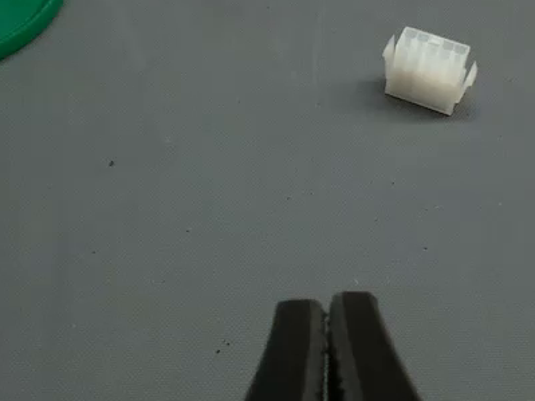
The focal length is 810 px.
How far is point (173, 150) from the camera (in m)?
0.27
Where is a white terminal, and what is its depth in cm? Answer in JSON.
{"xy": [429, 73], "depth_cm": 27.0}
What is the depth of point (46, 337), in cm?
23.2
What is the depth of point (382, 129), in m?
0.28
